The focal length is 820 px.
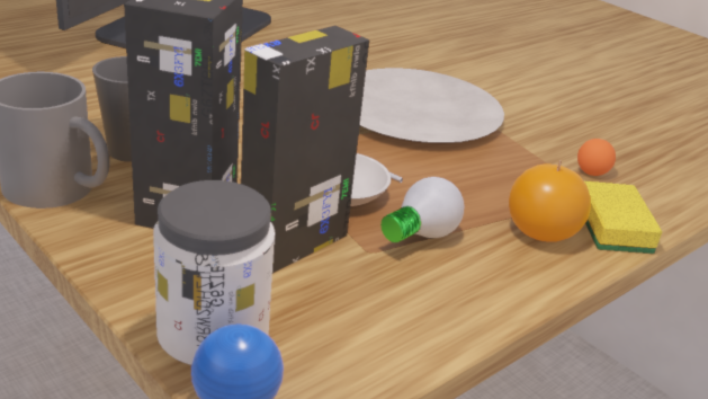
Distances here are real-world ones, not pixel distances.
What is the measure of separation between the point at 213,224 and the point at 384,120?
44.7cm

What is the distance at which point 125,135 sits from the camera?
79.4cm

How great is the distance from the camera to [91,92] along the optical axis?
939 mm

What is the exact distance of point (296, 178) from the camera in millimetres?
648

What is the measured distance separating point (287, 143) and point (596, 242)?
322 mm

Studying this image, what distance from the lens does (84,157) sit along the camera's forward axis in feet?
2.41

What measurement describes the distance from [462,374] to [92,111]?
1.719 ft

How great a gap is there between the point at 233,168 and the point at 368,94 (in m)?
0.31

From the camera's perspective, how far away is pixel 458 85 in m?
1.03

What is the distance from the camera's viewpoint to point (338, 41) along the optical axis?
63.2 cm

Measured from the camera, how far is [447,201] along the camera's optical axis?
28.21 inches

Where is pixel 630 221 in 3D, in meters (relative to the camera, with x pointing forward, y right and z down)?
(0.759, 0.256, 0.020)

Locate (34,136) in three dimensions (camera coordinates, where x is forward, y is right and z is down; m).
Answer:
(0.690, -0.270, -0.053)

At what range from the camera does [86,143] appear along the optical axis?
0.73m

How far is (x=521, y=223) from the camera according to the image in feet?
2.44

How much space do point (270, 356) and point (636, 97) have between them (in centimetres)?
75.5

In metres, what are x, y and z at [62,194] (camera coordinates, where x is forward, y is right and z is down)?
(0.728, -0.260, -0.004)
